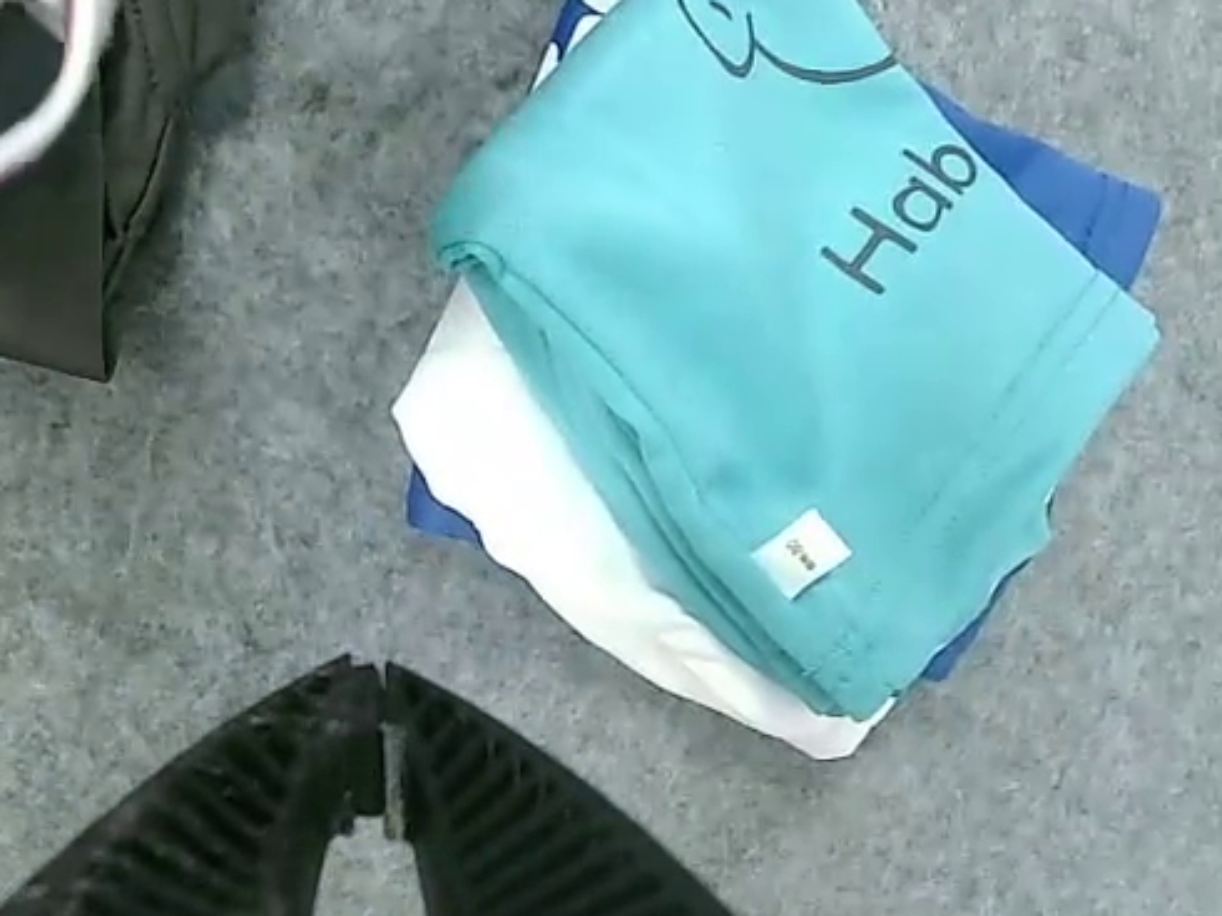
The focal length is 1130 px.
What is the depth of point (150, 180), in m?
0.257
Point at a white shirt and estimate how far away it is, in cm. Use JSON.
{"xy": [538, 523], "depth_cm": 25.3}
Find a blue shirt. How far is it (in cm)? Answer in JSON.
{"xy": [1096, 212], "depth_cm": 30.3}
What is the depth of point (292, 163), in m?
0.275
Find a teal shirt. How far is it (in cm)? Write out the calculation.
Pixel: (785, 312)
Endpoints: (555, 72), (1011, 568)
Size in the image = sqrt((1011 - 555)**2 + (568 - 72)**2) = 674 px
True size ~ 16.2 cm
Distance = focal length * true size / size in the image = 1130 * 16.2 / 674 = 27.2 cm
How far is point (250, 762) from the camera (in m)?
0.115
